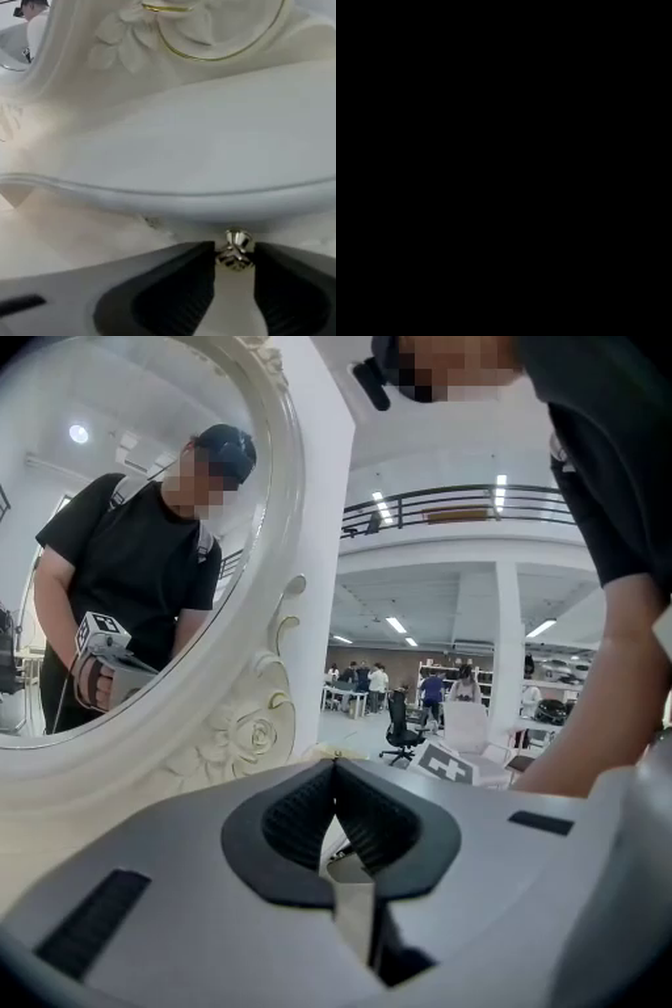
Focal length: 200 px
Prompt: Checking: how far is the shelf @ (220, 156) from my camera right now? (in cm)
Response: About 7.8 centimetres.

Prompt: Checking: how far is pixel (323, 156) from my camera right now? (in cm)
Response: About 5.1 centimetres.

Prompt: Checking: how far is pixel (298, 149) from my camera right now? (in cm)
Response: About 5.9 centimetres.

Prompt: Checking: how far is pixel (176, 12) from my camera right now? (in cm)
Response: About 13.0 centimetres.

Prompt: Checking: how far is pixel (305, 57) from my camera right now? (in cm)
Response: About 11.4 centimetres.

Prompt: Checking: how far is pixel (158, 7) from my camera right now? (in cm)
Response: About 13.0 centimetres.

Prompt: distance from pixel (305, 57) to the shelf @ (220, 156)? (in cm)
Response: About 12.2 centimetres.

